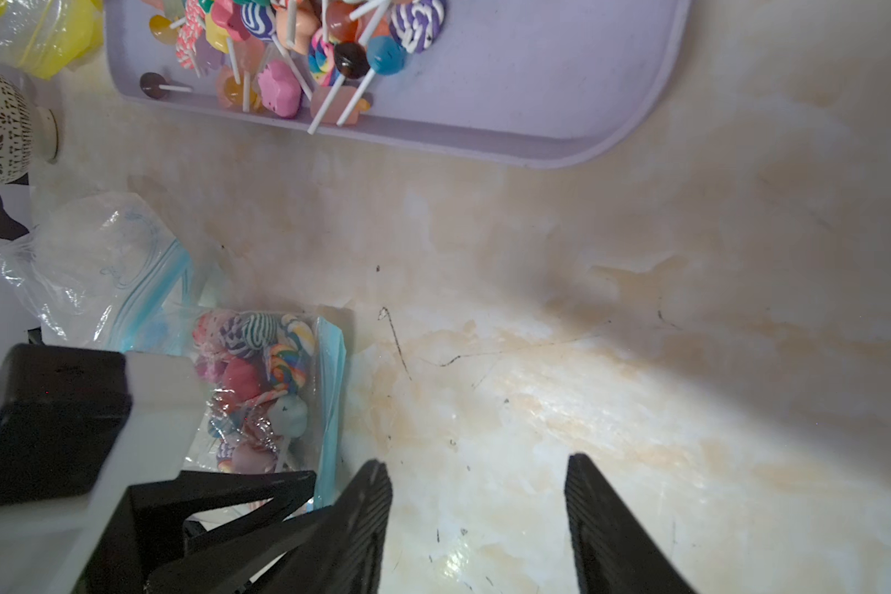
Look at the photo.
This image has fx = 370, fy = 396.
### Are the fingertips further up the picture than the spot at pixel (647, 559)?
Yes.

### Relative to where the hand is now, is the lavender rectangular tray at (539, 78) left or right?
The answer is right.

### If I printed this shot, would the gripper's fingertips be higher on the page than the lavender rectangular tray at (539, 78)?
No.

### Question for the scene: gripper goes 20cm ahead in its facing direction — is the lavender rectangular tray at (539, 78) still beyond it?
No

